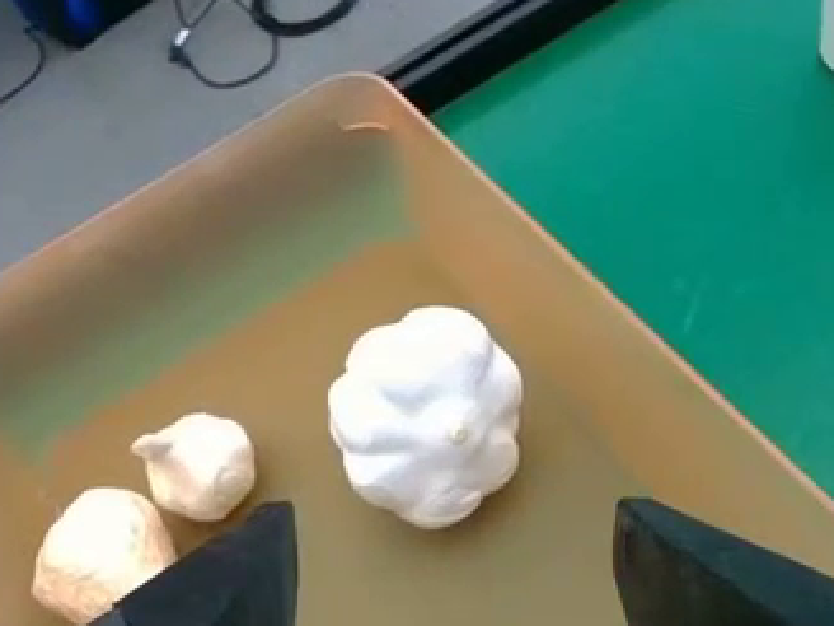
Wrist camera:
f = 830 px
Input: If the left half of the photo were blacked out, could you still see the part of the tan tray at x=197, y=306?
Output: no
Input: If the gripper swept sideways toward the garlic bulb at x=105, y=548, which of its sides, right or left, would the gripper reach last, as seen from the camera?
Output: left
